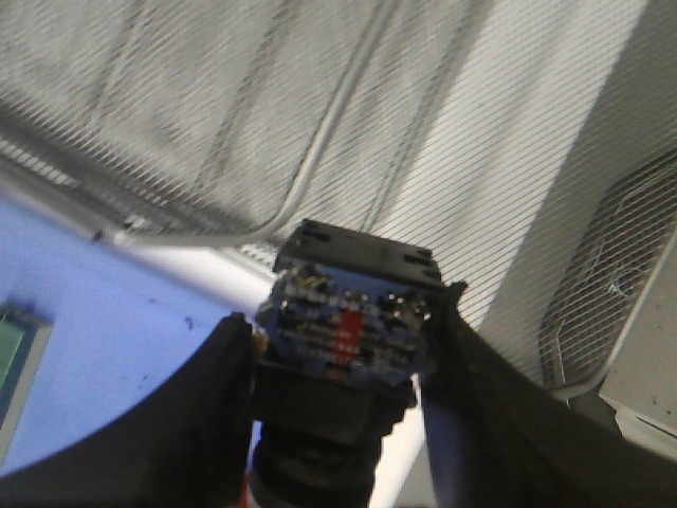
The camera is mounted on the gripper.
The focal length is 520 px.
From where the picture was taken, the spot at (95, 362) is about 39 centimetres away.
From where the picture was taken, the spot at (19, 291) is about 40 centimetres away.
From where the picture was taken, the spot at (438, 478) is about 11 centimetres away.
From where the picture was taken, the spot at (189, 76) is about 37 centimetres away.
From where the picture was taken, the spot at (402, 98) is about 35 centimetres away.
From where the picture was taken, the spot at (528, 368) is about 33 centimetres away.
